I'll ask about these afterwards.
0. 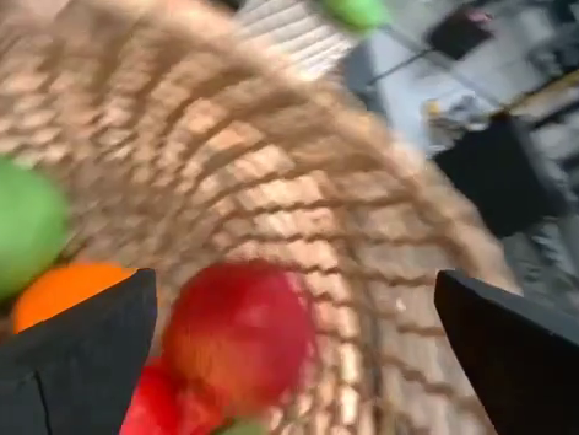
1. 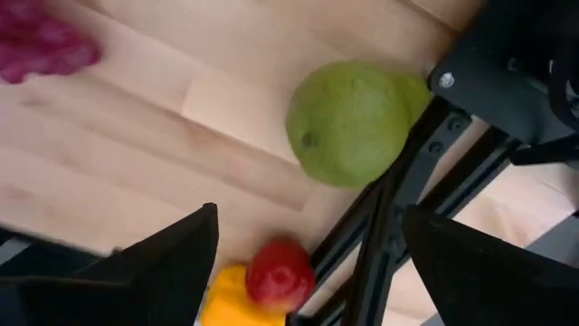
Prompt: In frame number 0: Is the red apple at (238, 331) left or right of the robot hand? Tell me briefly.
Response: left

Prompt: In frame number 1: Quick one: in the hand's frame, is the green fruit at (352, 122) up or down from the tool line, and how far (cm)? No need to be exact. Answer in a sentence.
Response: Move 2 centimetres up.

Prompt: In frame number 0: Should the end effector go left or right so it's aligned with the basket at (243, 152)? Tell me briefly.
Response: Left.

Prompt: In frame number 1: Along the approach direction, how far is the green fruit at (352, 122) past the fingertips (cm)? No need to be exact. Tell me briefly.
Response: 7 centimetres more.

